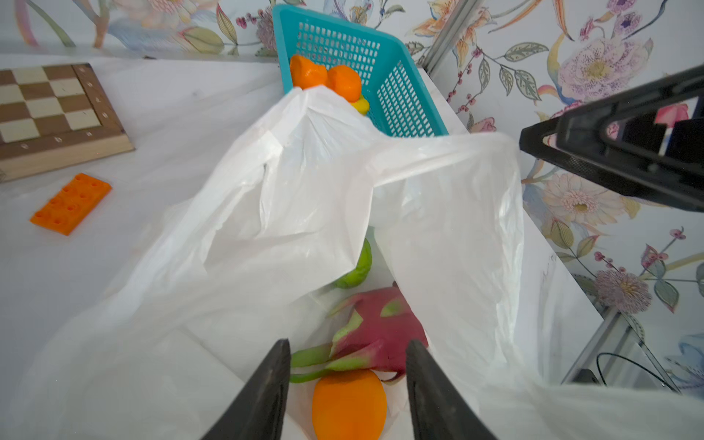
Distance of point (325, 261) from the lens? I'd say 173 mm.
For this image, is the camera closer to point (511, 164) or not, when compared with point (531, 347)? Yes
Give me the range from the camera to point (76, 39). I'd say 379 mm.
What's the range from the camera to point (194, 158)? 349 mm, roughly.
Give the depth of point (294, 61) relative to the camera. About 426 mm from the camera.
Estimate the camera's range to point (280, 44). Roughly 359 mm from the viewpoint.
